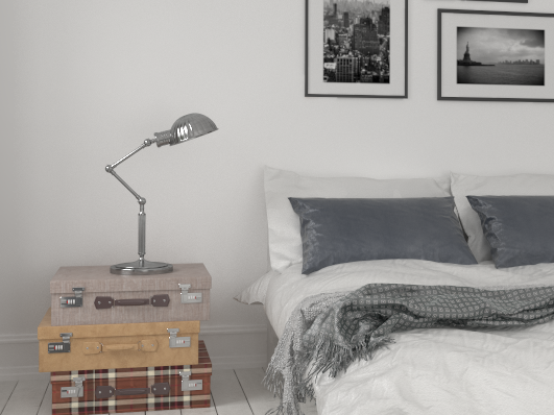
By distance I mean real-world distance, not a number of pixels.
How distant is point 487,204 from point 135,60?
1.86m

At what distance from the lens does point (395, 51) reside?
476 cm

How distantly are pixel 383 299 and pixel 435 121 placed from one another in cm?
217

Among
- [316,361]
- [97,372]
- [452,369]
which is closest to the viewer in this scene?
[452,369]

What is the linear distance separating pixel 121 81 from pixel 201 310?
1.28 metres

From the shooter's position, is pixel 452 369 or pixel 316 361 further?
pixel 316 361

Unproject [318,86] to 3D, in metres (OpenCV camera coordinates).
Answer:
(0.21, -0.62, 4.71)

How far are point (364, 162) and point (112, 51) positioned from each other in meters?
1.38

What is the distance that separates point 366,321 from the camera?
9.38 feet

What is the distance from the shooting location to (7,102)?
4509 millimetres

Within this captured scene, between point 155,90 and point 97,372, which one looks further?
point 155,90

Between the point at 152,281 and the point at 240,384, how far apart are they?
2.56 feet

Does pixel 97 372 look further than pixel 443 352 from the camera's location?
Yes

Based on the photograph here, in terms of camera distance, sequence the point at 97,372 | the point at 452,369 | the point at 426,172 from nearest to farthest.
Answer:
the point at 452,369 < the point at 97,372 < the point at 426,172

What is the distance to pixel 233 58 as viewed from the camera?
465cm

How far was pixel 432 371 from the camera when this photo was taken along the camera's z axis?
2518mm

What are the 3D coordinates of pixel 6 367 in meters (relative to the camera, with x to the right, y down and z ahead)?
(-1.26, 0.75, 4.57)

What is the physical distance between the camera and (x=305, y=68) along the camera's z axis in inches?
185

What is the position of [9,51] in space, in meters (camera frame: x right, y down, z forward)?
(-1.26, -0.74, 4.50)

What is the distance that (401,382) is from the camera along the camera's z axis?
2.49m

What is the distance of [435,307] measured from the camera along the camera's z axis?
2879 millimetres

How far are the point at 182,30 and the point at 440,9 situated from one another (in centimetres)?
135

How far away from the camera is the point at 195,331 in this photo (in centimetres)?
398
